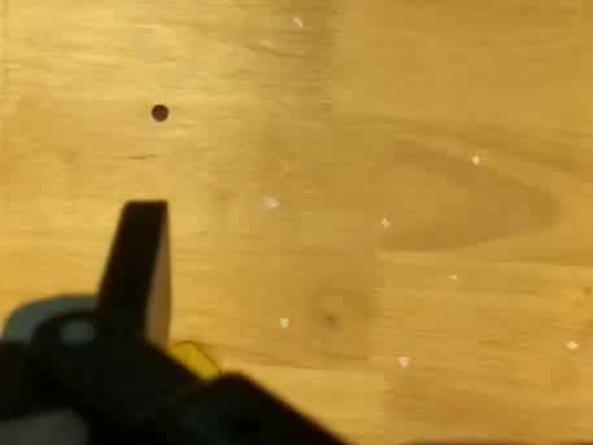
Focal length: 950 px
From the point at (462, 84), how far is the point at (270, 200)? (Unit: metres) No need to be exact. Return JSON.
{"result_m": 0.12}
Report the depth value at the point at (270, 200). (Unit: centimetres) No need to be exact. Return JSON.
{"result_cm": 52}
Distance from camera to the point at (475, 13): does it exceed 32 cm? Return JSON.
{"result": true}
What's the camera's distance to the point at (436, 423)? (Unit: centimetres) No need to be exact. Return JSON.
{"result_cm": 57}
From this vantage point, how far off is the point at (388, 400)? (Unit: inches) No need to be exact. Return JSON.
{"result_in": 22}
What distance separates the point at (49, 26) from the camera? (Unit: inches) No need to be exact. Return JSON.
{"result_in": 19}
